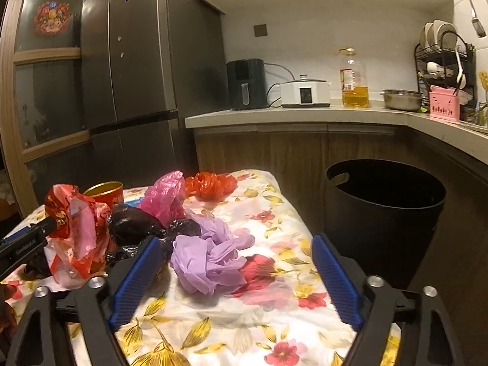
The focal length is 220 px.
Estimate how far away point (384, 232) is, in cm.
22.3
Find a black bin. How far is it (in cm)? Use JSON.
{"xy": [383, 207], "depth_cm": 21.5}
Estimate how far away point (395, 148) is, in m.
0.698
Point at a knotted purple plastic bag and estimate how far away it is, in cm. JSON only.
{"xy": [205, 263], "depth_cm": 21.0}
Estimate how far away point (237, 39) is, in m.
1.274
